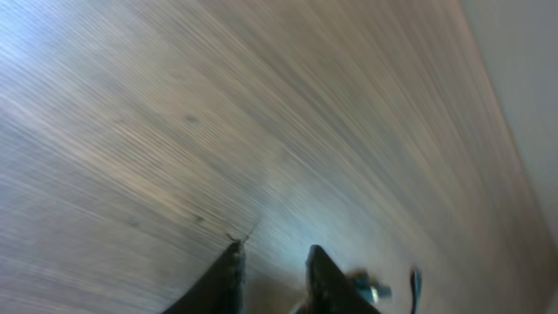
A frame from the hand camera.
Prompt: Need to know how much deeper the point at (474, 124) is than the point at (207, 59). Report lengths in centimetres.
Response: Around 19.8 cm

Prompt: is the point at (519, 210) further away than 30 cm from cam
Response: Yes

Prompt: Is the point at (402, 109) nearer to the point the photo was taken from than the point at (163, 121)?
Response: No

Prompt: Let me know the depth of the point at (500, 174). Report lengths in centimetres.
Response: Around 47.5 cm

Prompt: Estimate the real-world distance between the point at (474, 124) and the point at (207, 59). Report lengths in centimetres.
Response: Around 39.3 cm

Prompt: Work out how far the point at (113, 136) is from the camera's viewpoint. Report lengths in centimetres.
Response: Around 18.9 cm

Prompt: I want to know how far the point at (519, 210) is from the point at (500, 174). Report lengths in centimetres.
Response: Around 13.5 cm

